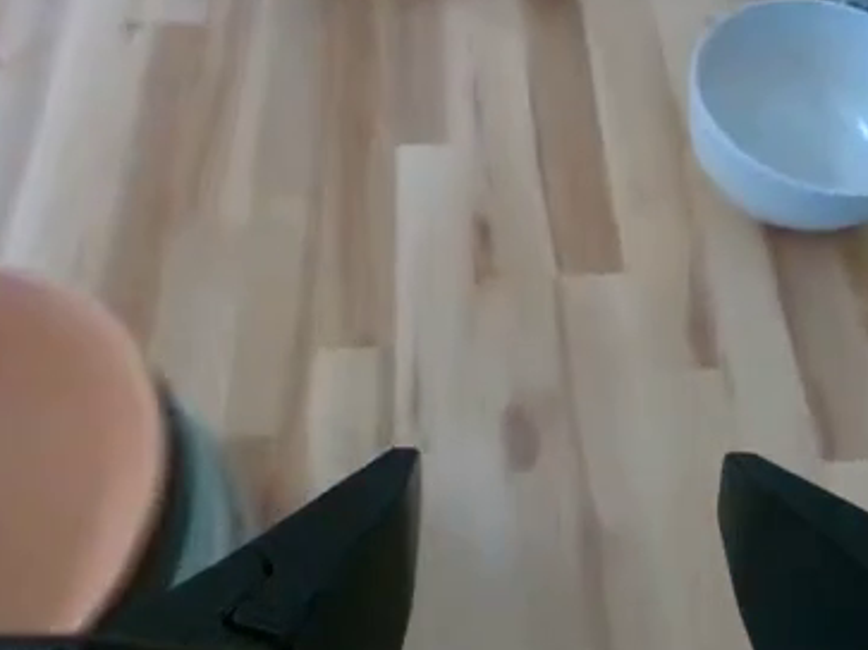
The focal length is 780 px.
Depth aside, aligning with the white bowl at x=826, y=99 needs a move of 17.9 centimeters right and 4.2 centimeters up.
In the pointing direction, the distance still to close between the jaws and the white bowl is 40.2 centimeters.
